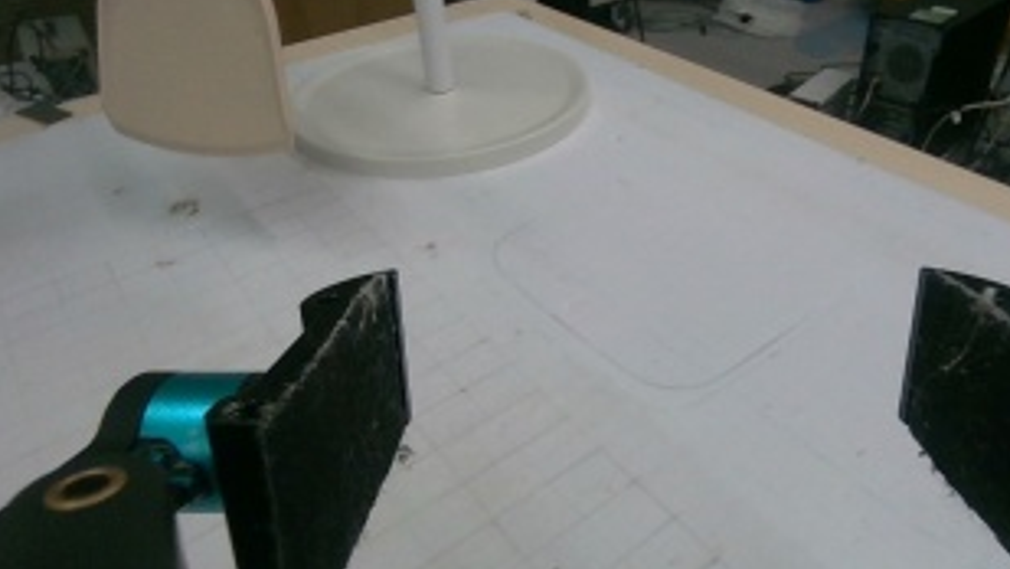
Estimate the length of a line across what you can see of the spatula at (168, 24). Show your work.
True size: about 8.2 cm
Opposite edges: (99, 24), (276, 24)
Size in pixels = 276 - 99 = 177 px
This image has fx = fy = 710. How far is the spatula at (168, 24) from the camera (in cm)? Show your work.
Depth = focal length * true size / size in pixels = 710 * 8.2 / 177 = 32.9 cm
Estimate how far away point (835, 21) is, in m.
2.547
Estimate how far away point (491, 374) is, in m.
0.296
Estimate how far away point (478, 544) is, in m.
0.235
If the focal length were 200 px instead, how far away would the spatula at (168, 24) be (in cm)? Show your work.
Depth = focal length * true size / size in pixels = 200 * 8.2 / 177 = 9.3 cm
